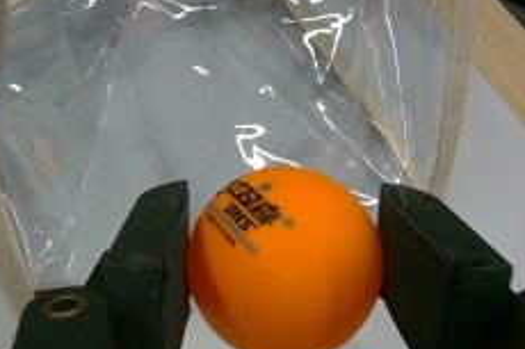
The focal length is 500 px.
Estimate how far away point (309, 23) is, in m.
0.380
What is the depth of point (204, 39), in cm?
36.4
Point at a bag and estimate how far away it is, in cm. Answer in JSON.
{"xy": [158, 51], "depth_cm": 35.4}
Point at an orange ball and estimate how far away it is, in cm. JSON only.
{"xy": [281, 249], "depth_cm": 7.1}
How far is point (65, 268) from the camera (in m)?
0.273
